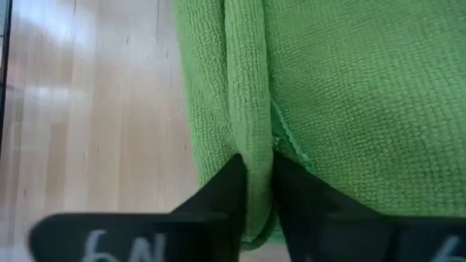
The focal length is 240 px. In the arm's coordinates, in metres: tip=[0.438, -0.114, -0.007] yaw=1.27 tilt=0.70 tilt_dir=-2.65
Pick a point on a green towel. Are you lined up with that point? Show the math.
Green towel: at (251, 138)
Spot straight below the gripper: (255, 171)
Gap right in the picture ≈ 0.004 m
Gap up in the picture ≈ 0.014 m
Picture right, in the arm's axes = (cos(yaw), sin(yaw)) = (cos(1.27), sin(1.27)) = (0.296, 0.955)
Picture up, in the arm's axes = (-sin(yaw), cos(yaw)) = (-0.955, 0.296)
Move = gap right × picture right + gap up × picture up = 0.004 × (0.296, 0.955) + 0.014 × (-0.955, 0.296) = (-0.012, 0.008) m
New position = tip + move = (0.438, -0.114) + (-0.012, 0.008) = (0.426, -0.106) m
Length of the move = √((-0.012)² + 0.008²) = 0.014 m
Lined up (within 0.02 m)? 0.014 < 0.02, so yes
